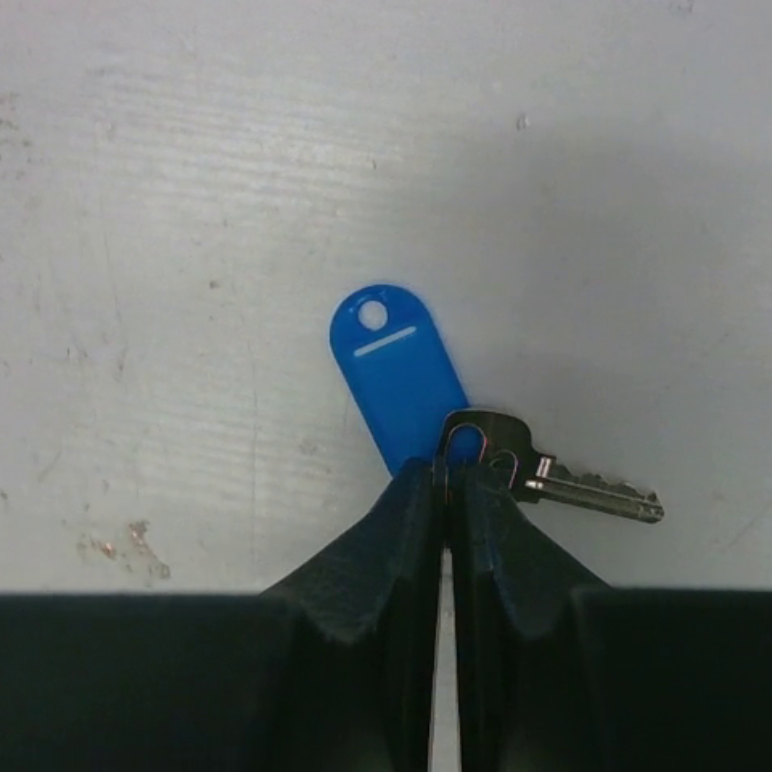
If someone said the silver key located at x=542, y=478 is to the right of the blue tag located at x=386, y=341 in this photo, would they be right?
yes
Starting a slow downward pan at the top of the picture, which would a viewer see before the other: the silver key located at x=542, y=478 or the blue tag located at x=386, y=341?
the blue tag
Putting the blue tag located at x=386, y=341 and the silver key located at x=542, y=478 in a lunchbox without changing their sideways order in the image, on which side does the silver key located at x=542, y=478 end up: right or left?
right
